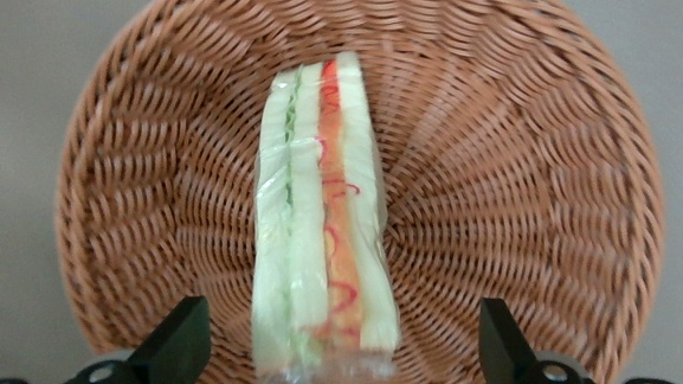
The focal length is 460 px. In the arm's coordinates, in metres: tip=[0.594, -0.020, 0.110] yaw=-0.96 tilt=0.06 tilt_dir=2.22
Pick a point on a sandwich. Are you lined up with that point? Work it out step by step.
Sandwich: pixel (323, 222)
Spot straight below the gripper: (348, 305)
Gap right in the picture: about -0.009 m
Gap up in the picture: about 0.027 m
Picture right, in the arm's axes = (cos(yaw), sin(yaw)) = (cos(-0.96), sin(-0.96)) = (0.574, -0.819)
Picture up, in the arm's axes = (-sin(yaw), cos(yaw)) = (0.819, 0.574)
Move = gap right * picture right + gap up * picture up = -0.009 * (0.574, -0.819) + 0.027 * (0.819, 0.574) = (0.017, 0.023) m
New position = tip + move = (0.594, -0.020) + (0.017, 0.023) = (0.611, 0.003) m
Distance to move = sqrt(0.017^2 + 0.023^2) = 0.029 m
Lined up (within 0.02 m)? 0.029 >= 0.02, so no
